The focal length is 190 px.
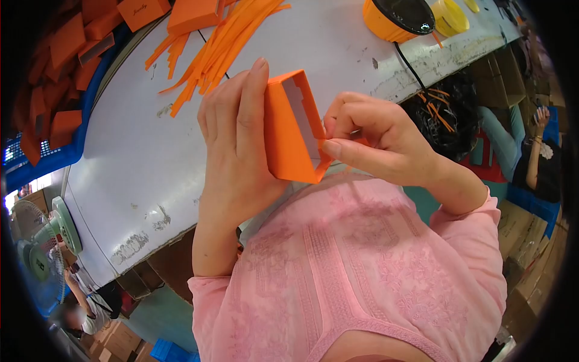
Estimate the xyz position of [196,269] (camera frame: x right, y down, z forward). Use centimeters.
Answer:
(-15.9, 15.7, 25.5)

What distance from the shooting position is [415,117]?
51.3 cm

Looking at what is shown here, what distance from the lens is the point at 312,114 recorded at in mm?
154

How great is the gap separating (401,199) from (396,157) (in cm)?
14.2

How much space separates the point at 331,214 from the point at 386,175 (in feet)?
0.44

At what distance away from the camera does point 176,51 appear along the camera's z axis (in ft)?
0.72

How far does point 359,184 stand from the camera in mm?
282

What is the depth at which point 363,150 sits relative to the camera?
0.14 meters

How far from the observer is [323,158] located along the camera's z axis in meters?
0.18

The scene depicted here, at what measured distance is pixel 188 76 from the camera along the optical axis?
23.1 centimetres

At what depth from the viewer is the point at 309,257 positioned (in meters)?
0.20

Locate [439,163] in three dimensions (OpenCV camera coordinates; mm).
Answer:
(148, -13, 141)

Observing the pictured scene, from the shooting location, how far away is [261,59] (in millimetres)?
109

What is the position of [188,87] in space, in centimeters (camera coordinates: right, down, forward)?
(-16.2, -14.1, 23.8)

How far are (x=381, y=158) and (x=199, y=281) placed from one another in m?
0.31

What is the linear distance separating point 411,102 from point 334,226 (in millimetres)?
547

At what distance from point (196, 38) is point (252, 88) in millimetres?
244
